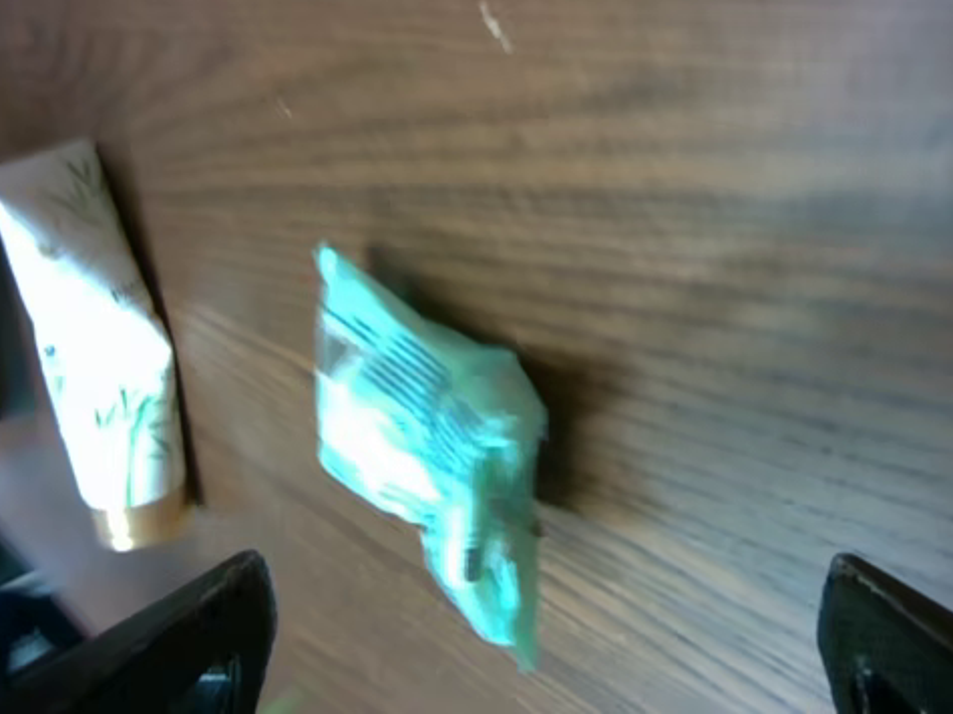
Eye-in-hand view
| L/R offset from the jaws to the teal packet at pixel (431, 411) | 1.2 in left |
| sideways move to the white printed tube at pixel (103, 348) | 8.6 in left |
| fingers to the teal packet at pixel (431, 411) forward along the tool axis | 3.2 in |
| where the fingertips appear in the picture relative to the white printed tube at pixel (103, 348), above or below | below |
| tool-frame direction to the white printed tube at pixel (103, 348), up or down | down |
